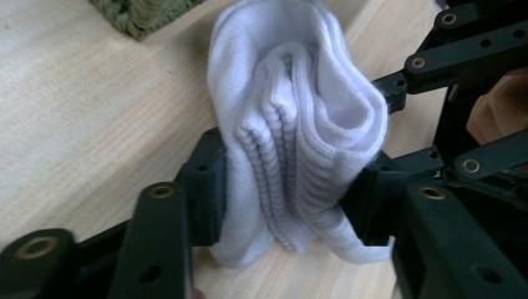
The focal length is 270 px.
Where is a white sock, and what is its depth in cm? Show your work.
Location: (301, 109)
Edges: (222, 133), (385, 130)
Apparent size = √((385 − 222)² + (133 − 130)²) = 163 px
True size ≈ 4.8 cm
Distance = focal length × true size ÷ apparent size = 270 × 4.8 ÷ 163 = 8.0 cm
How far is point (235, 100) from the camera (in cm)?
8.7
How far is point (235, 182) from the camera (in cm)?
8.4
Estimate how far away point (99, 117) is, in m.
0.088
